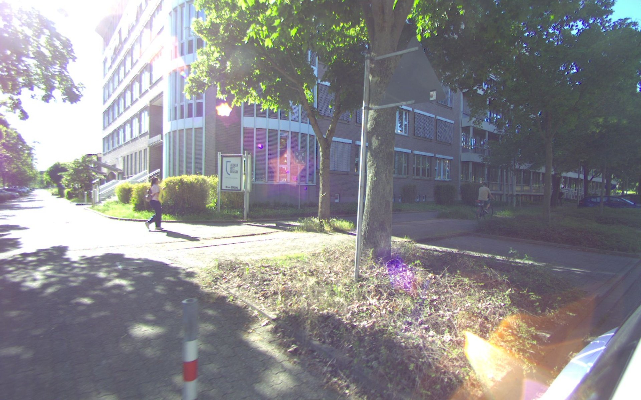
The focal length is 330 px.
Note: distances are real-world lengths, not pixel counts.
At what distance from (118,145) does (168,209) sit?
3195 centimetres

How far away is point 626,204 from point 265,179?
888 inches

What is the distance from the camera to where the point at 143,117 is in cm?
2980

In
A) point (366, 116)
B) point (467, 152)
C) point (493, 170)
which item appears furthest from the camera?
point (493, 170)

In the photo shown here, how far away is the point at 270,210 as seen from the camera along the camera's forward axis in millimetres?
14623

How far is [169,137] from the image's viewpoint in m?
20.6

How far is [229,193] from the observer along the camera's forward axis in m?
14.2

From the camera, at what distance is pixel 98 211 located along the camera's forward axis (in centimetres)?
1591

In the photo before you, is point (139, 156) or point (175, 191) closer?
point (175, 191)

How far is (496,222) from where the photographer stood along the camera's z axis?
1146 centimetres

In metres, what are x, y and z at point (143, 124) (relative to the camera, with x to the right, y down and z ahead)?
(-15.55, -6.23, 29.81)

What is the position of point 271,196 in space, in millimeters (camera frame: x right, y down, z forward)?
(-2540, 12, 18975)

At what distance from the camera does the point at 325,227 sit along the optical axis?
1010 centimetres

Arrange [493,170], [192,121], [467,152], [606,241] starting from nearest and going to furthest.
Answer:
[606,241] < [192,121] < [467,152] < [493,170]

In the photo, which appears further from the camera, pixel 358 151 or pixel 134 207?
pixel 358 151

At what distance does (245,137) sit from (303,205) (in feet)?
17.0

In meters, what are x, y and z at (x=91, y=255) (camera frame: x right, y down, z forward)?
(-4.28, 1.08, 6.32)

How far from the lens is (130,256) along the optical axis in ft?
20.3

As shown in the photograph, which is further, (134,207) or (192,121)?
(192,121)

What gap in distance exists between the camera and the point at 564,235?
31.9 feet

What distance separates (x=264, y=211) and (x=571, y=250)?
9.87m

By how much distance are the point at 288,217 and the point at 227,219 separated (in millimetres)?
2526

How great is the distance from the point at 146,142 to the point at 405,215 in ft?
76.9
